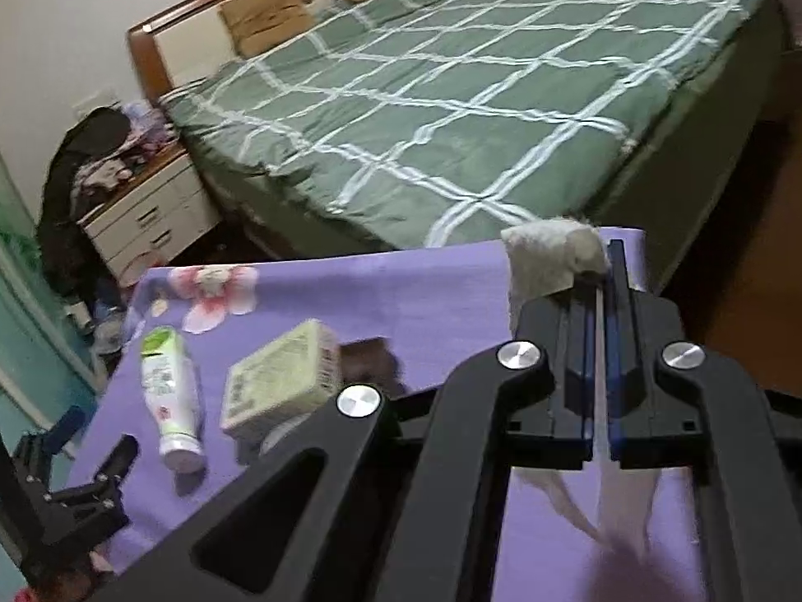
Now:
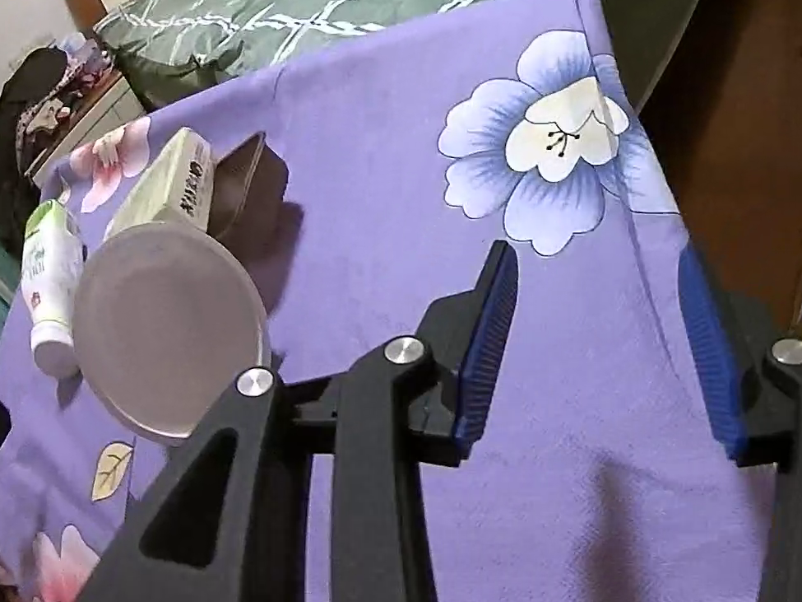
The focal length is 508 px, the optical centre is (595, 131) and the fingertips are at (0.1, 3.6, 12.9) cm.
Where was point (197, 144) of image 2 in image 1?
[326, 333]
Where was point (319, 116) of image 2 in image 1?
[419, 318]
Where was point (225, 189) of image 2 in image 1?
[347, 367]
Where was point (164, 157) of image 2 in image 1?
[295, 338]
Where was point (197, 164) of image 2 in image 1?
[328, 350]
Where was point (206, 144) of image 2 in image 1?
[333, 333]
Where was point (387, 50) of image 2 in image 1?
[471, 270]
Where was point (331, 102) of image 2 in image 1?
[427, 306]
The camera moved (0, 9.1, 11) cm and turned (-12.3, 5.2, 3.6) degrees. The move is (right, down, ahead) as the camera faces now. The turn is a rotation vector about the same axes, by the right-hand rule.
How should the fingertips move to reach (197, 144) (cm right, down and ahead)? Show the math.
In image 1: (326, 333)
Lens distortion: too large to triangulate
Depth by eye: about 22.1 cm
Right of the camera: about -22.5 cm
Down from the camera: about 0.7 cm
Offset = (right, down, depth) - fingertips = (-22.5, 0.7, 22.1) - (0.1, 3.6, 12.9) = (-22.6, -2.9, 9.2) cm
Between the fingers? no
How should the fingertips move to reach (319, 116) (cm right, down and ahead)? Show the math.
In image 1: (419, 318)
Lens distortion: too large to triangulate
Depth by eye: about 29.5 cm
Right of the camera: about -18.0 cm
Down from the camera: about -1.0 cm
Offset = (right, down, depth) - fingertips = (-18.0, -1.0, 29.5) - (0.1, 3.6, 12.9) = (-18.1, -4.6, 16.6) cm
Between the fingers? no
